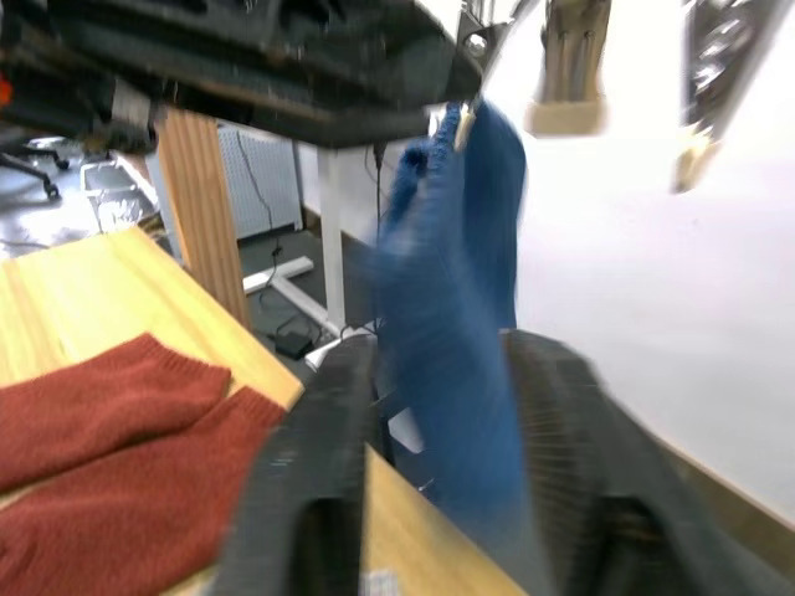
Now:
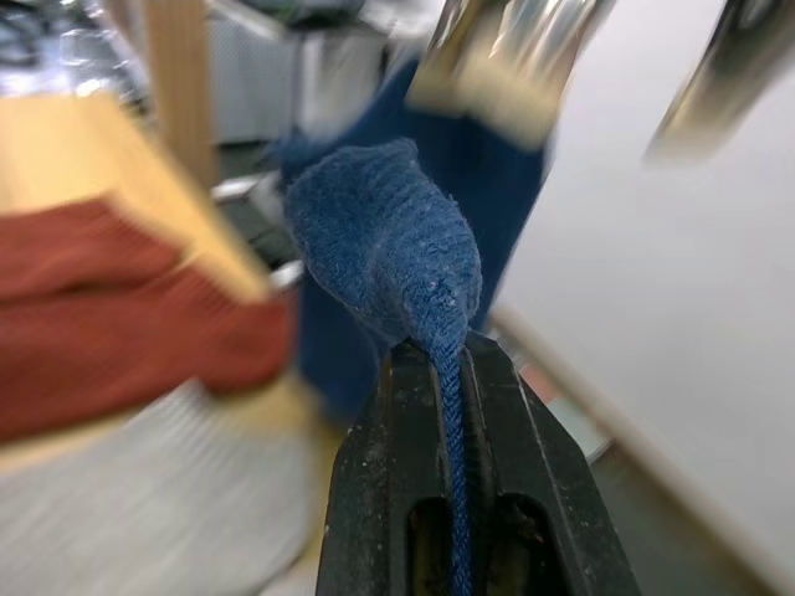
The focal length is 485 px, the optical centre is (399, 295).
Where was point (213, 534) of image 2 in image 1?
out of view
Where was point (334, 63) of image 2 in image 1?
hidden
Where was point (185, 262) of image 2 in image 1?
[235, 382]
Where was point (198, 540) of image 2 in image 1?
out of view
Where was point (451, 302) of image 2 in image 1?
moved
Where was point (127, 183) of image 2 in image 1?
[166, 311]
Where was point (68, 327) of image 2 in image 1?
[137, 478]
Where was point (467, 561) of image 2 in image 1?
on the gripper
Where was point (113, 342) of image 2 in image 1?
[183, 485]
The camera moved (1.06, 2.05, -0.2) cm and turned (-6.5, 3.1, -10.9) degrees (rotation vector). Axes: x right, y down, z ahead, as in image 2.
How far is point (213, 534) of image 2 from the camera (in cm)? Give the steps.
In image 1: out of view, so can't triangulate
Estimated depth ≈ 18.3 cm
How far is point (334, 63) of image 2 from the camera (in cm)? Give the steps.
In image 1: hidden, so can't triangulate
Estimated depth ≈ 97.3 cm
